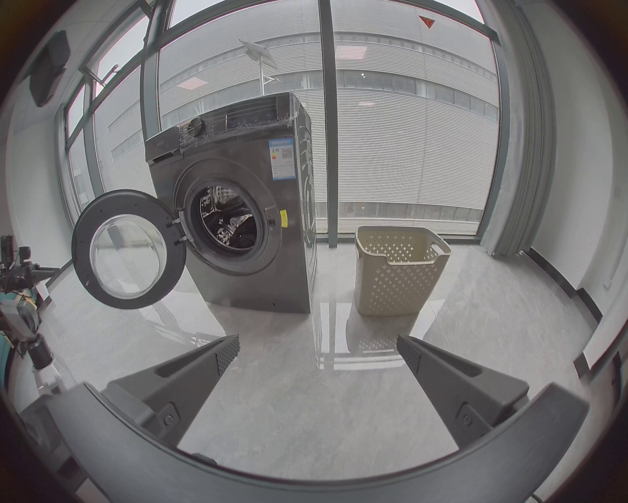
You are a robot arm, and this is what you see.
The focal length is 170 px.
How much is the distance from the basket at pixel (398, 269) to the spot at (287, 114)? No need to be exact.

Approximately 0.60 meters.

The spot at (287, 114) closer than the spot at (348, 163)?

Yes.

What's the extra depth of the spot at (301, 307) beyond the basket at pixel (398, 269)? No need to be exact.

Roughly 0.16 meters.

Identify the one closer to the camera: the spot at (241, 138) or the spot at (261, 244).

The spot at (241, 138) is the nearer one.

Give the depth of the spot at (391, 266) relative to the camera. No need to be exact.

That's 0.57 meters.

